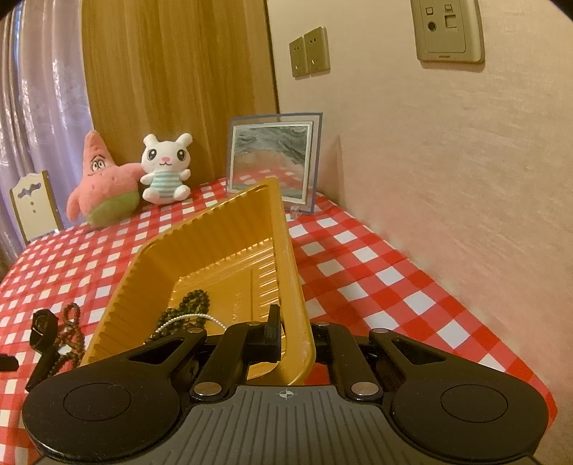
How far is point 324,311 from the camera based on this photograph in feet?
0.904

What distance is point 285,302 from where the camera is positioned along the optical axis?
124 mm

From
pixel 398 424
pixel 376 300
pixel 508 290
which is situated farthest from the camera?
pixel 376 300

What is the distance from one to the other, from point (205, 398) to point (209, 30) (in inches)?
29.61

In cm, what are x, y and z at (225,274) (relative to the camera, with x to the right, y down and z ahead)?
(-6.9, 3.0, 29.7)

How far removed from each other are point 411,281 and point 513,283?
0.129 meters

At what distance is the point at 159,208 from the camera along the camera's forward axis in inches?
23.23

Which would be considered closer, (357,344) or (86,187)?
(357,344)

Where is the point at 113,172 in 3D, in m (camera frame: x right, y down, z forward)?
(-0.408, -0.178, 0.517)

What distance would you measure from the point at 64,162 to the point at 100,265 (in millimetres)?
1302

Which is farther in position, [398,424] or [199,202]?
[199,202]

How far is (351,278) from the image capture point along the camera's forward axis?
1.027 feet

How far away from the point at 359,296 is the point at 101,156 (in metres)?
0.646

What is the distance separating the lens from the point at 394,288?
0.945ft

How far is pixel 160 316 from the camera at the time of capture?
0.859 ft

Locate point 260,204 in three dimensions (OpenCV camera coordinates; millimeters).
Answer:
(-29, -49, 299)

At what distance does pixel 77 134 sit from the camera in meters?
1.077

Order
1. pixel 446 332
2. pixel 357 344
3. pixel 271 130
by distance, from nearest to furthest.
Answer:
pixel 357 344 < pixel 446 332 < pixel 271 130

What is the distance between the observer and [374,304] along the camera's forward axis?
0.892 feet

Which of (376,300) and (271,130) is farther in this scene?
(271,130)

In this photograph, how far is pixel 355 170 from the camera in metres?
0.413

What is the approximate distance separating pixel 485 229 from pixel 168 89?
0.703 metres

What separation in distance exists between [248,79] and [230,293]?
0.592 metres
